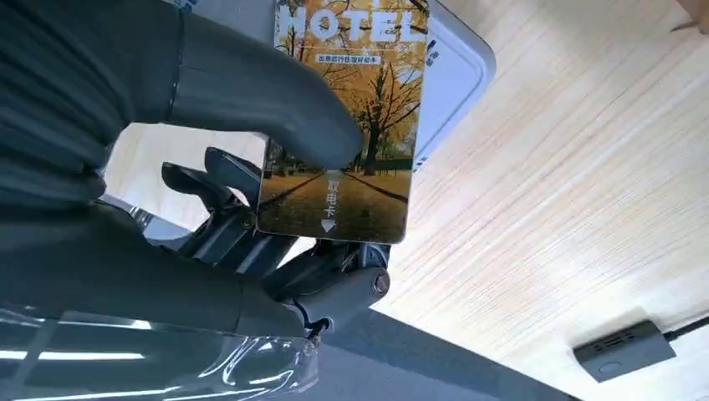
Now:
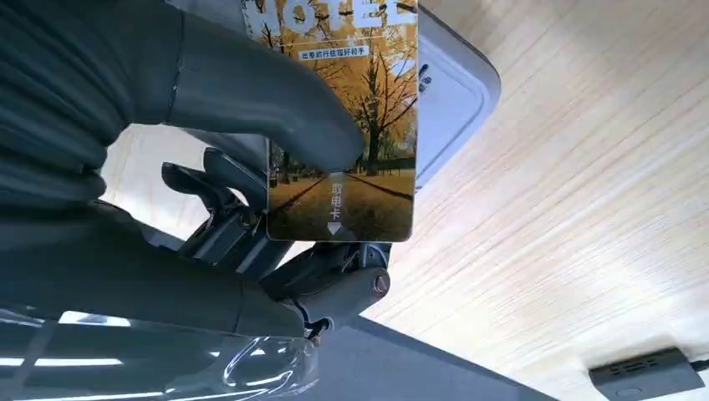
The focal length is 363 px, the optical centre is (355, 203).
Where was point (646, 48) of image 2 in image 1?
[613, 32]
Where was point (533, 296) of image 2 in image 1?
[522, 274]
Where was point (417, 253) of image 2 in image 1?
[415, 235]
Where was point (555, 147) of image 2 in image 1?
[540, 124]
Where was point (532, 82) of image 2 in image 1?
[519, 63]
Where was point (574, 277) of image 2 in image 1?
[558, 253]
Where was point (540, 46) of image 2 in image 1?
[526, 30]
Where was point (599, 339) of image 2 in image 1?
[582, 316]
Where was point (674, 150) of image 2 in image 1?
[639, 126]
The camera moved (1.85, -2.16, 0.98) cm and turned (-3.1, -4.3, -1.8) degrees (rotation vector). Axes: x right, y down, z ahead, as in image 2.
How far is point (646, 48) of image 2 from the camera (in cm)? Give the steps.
In image 1: (613, 32)
Lens distortion: small
With the camera's turn undone = (613, 32) rotated by (3.1, 4.3, 1.8) degrees = (671, 5)
Disparity in y = 5 - 48 = -43 px
Pixels from centre = 5 - 203 = -198 px
Depth = (focal length * move down - pixels from centre * move ahead) / disparity = (363 * (-2.16) - (-198) * 0.98) / (-43) = (-784.08 - (-194.04)) / (-43) = -590.04 / (-43) = 13.7 cm
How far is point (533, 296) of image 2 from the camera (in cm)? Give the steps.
In image 1: (522, 274)
Lens distortion: small
With the camera's turn undone = (522, 274) rotated by (3.1, 4.3, 1.8) degrees = (552, 262)
Disparity in y = 262 - 296 = -34 px
Pixels from centre = 262 - 203 = 59 px
Depth = (focal length * move down - pixels from centre * move ahead) / disparity = (363 * (-2.16) - 59 * 0.98) / (-34) = (-784.08 - 57.82) / (-34) = -841.9 / (-34) = 24.8 cm
